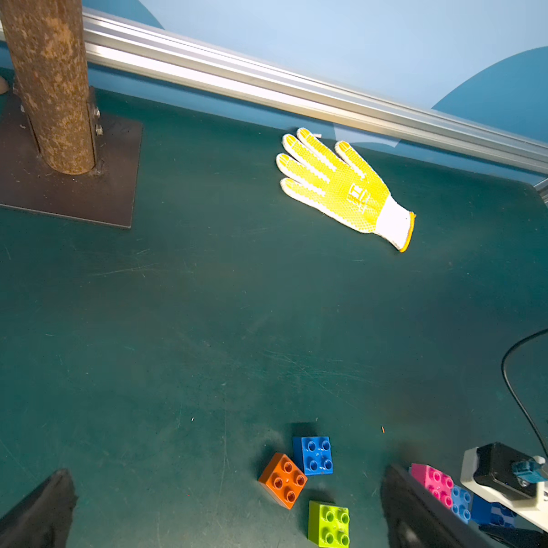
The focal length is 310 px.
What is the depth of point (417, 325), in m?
0.406
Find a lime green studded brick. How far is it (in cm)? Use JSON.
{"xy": [329, 518], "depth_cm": 28.1}
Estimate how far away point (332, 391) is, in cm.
34.0
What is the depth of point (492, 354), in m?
0.432
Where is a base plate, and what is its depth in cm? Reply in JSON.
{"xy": [94, 197], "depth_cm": 32.9}
